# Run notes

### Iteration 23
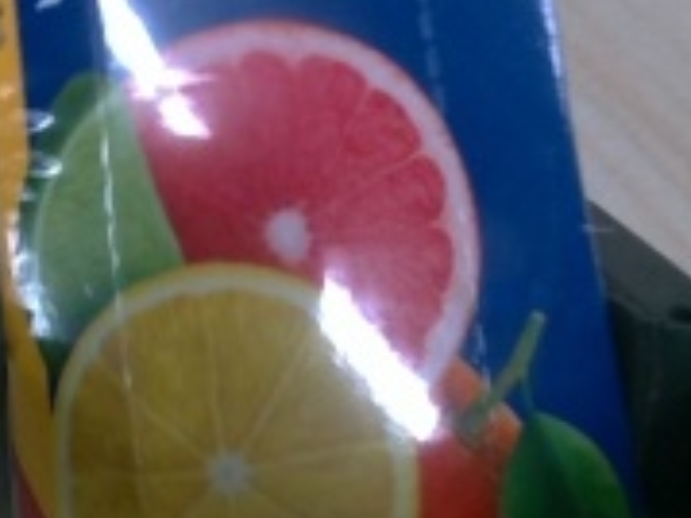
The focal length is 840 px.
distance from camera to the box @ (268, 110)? roughly 7.1 centimetres
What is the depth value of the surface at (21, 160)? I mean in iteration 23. roughly 6.9 centimetres
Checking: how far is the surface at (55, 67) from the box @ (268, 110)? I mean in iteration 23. roughly 1.9 centimetres

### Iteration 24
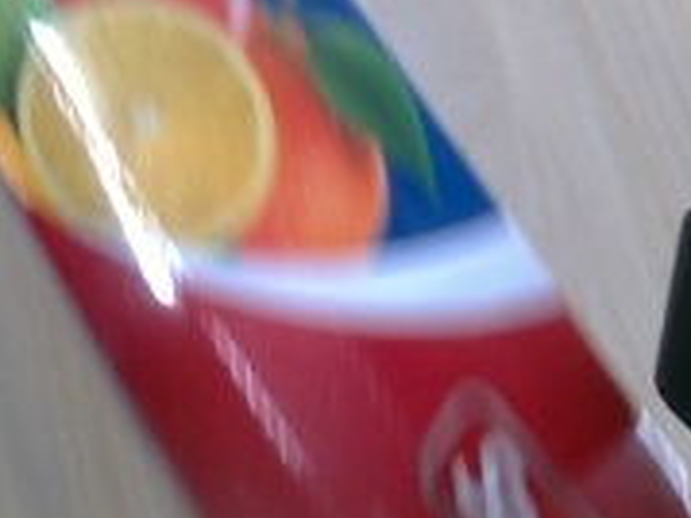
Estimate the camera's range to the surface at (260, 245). roughly 9.4 centimetres
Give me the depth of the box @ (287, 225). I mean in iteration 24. roughly 9.5 centimetres
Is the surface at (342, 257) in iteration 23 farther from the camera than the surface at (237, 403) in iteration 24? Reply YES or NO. NO
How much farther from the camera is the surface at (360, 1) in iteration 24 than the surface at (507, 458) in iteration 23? 16.0 centimetres
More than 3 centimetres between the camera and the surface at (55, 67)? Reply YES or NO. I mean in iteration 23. YES
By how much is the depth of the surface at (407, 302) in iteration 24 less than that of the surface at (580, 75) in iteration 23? 3.1 centimetres
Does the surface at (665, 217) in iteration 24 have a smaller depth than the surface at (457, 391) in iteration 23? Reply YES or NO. NO
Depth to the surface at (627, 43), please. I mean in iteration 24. roughly 24.6 centimetres
